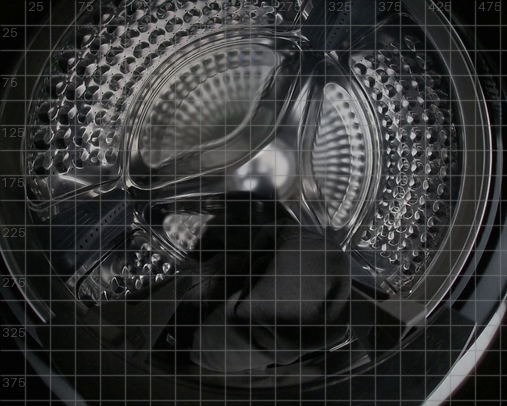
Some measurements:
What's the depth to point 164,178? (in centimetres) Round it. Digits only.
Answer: 20
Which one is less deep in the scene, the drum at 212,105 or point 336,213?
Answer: drum at 212,105
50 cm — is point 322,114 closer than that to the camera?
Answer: yes
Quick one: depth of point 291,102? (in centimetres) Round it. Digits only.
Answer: 17
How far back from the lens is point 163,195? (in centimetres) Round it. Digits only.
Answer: 21
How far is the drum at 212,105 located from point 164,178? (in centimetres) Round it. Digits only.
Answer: 14
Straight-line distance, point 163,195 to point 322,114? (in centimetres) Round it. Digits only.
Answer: 30
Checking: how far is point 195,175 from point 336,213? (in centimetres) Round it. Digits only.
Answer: 28
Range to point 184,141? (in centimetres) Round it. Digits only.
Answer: 20
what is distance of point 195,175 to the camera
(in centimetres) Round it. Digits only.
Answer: 19
